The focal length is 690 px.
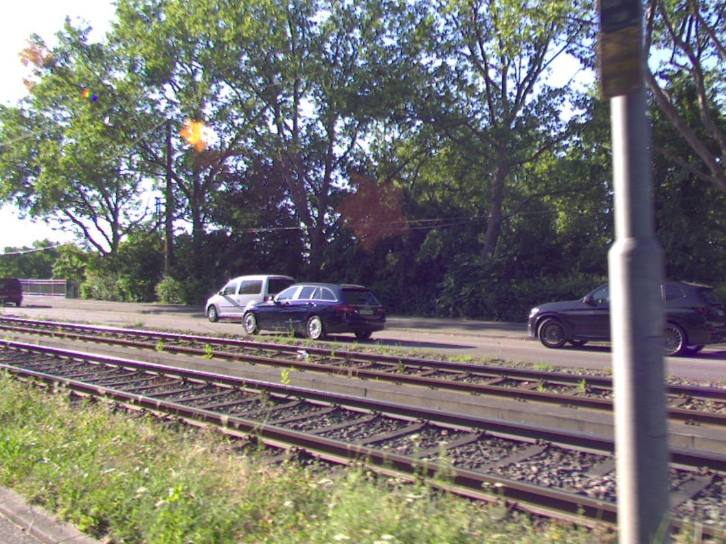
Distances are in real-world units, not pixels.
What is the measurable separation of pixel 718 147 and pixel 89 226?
42.8 m

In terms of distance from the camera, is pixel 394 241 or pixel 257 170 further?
pixel 257 170

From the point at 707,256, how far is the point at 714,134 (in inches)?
164

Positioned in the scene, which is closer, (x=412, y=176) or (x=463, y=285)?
(x=463, y=285)

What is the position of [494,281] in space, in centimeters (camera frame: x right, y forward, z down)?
(484, 2476, 33)

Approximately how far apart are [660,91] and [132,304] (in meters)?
46.7

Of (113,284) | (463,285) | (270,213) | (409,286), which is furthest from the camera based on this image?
(113,284)

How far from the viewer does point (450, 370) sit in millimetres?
10433

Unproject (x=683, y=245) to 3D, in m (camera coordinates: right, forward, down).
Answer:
(10.15, 20.59, -0.82)

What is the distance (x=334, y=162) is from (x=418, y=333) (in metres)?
21.3

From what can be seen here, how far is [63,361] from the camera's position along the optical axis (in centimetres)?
1341

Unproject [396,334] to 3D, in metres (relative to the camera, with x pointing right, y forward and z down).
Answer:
(0.82, 16.22, 1.43)

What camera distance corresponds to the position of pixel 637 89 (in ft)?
6.57

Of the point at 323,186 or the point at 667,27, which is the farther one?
the point at 323,186

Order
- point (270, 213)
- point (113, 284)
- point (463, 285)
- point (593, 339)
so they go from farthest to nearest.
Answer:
1. point (113, 284)
2. point (270, 213)
3. point (463, 285)
4. point (593, 339)

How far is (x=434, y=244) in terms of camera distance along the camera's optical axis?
85.2ft

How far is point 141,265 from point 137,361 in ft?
120

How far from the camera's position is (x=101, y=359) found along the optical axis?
44.7 ft

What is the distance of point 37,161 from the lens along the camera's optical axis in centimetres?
4433

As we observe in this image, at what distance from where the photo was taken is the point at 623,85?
202 centimetres

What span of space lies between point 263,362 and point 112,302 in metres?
37.9

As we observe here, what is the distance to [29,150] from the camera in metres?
43.5

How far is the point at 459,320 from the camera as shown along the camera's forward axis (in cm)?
2593
